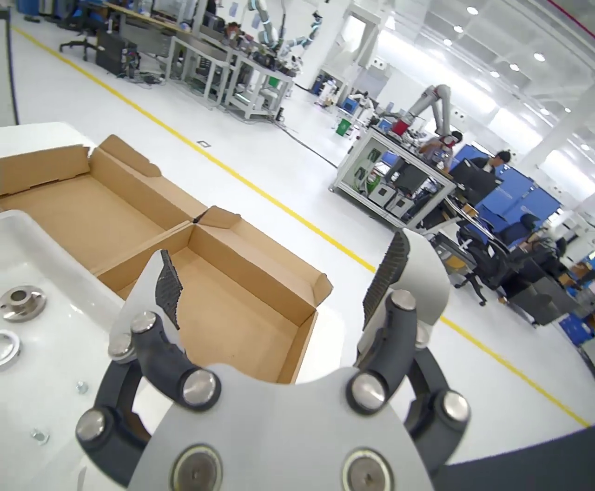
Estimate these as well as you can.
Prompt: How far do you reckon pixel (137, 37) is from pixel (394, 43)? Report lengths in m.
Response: 5.48

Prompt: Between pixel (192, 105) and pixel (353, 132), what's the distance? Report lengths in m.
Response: 4.56

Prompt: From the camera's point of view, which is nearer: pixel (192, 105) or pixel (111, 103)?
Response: pixel (111, 103)

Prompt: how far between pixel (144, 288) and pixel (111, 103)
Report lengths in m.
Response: 3.04

